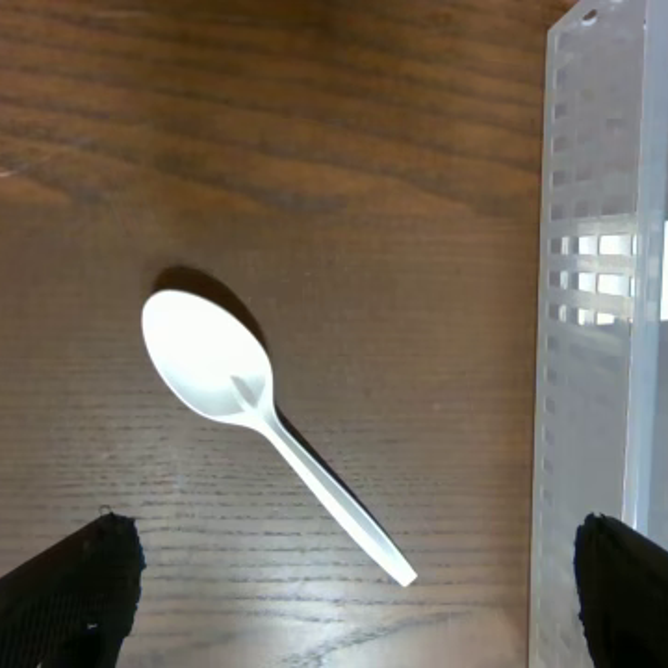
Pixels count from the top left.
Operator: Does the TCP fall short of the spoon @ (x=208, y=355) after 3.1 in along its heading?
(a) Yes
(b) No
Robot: a
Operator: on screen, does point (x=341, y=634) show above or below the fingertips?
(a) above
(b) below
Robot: b
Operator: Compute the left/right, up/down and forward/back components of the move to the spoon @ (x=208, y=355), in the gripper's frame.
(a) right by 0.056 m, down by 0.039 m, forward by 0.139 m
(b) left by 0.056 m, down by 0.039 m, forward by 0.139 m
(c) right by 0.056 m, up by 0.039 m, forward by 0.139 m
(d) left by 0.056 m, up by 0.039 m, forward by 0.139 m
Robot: b
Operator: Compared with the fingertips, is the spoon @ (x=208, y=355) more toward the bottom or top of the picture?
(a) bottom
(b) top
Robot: b
